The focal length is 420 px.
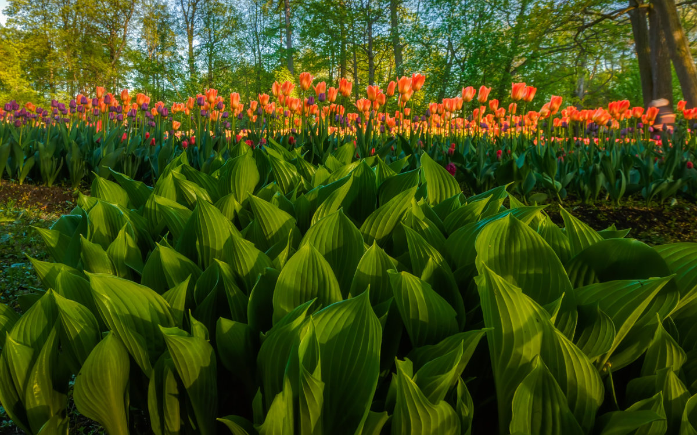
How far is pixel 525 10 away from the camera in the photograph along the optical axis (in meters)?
19.5

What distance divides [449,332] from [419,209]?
0.38 meters

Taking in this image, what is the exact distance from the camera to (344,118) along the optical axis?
495cm

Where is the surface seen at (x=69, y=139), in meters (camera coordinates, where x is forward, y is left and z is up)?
(5.07, 3.35, 0.94)

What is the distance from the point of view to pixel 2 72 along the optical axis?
2561 cm

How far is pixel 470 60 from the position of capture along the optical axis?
1869 centimetres

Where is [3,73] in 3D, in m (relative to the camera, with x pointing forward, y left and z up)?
(25.58, 20.91, 8.71)

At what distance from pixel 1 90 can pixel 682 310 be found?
3660 cm

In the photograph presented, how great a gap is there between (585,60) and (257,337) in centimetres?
2327

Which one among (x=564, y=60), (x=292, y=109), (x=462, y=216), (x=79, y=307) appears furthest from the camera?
(x=564, y=60)

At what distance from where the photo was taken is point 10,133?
535 cm

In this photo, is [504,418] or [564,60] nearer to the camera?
[504,418]

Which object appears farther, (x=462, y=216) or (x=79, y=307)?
(x=462, y=216)

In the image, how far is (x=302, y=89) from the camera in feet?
14.0

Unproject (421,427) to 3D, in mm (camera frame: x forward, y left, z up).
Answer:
(643, -111, -320)

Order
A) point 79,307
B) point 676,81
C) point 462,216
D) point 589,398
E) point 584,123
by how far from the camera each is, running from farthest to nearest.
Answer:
point 676,81 > point 584,123 > point 462,216 > point 79,307 > point 589,398

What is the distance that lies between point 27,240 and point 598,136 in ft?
24.4

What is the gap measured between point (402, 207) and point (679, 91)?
99.0ft

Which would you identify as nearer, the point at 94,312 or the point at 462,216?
the point at 94,312

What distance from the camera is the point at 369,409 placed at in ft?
2.31

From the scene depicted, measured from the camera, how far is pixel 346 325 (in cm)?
72

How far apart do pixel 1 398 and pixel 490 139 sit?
6.80 m

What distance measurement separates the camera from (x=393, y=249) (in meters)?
1.18
